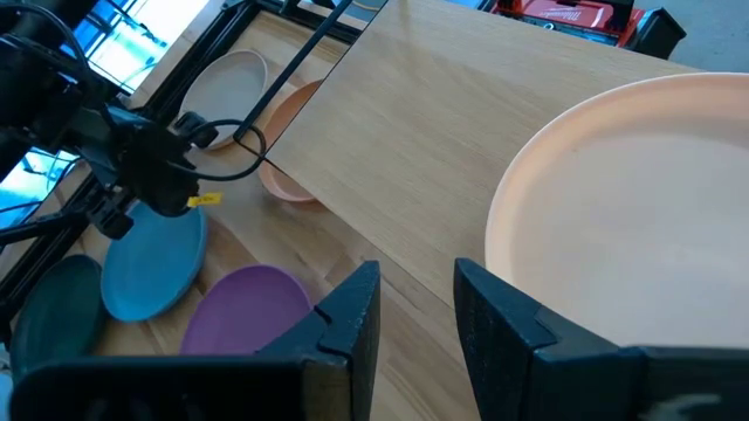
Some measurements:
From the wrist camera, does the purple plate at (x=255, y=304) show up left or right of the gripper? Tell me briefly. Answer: Hmm, left.
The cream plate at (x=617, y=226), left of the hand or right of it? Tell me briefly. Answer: Right, that's it.
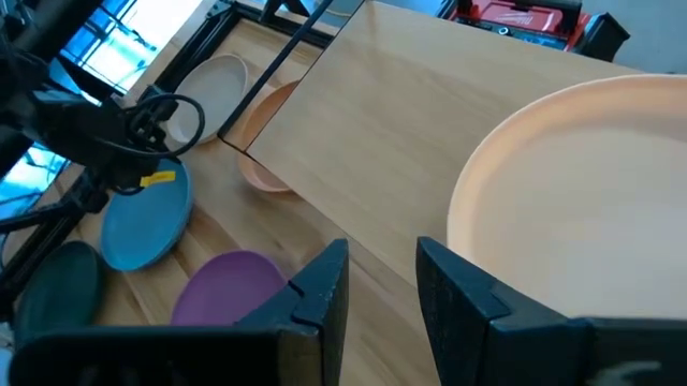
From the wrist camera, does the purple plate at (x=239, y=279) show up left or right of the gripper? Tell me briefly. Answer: Hmm, left.
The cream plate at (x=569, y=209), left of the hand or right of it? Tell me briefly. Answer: Right, that's it.
